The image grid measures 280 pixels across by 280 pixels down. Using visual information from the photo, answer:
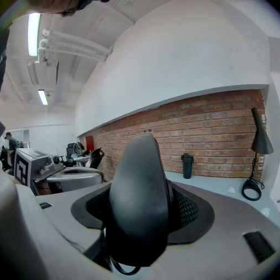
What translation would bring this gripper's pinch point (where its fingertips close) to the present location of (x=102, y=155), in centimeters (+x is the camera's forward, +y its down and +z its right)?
(128.2, 21.6, -66.3)

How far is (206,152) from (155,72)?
32.69 inches

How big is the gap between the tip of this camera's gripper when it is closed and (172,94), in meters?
0.652

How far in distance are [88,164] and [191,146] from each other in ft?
5.297

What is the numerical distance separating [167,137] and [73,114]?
4732 mm

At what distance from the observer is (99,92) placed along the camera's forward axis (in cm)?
139.1

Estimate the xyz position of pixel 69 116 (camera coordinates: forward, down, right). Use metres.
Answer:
(3.355, -1.159, -3.543)

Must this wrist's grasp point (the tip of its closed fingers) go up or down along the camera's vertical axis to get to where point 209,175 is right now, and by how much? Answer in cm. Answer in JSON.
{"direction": "down", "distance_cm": 25.5}

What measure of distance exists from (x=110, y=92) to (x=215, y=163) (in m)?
1.548

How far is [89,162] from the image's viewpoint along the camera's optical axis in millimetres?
1361

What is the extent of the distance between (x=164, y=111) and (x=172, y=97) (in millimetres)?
204

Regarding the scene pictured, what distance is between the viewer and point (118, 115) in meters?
1.039

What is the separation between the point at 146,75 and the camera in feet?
2.239

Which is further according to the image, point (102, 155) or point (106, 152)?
point (106, 152)

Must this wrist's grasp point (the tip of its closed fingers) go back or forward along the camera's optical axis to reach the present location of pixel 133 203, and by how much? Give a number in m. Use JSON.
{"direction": "back", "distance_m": 0.041}

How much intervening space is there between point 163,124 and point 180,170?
0.486 metres

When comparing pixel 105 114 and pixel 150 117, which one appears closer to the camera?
pixel 150 117

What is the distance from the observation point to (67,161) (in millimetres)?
2339

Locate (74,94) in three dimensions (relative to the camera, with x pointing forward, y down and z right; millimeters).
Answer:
(2624, -1877, -2734)

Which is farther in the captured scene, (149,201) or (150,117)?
(150,117)

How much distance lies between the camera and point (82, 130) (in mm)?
2541

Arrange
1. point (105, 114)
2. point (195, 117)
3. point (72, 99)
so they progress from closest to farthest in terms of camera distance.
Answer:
point (195, 117), point (105, 114), point (72, 99)

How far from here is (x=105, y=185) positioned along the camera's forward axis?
0.298 feet

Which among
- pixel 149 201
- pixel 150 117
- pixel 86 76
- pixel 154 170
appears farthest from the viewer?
pixel 86 76

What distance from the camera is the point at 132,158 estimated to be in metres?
0.100

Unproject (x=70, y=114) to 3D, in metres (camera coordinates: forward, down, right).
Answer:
(3.379, -1.276, -3.507)

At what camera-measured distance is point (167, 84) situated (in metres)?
0.572
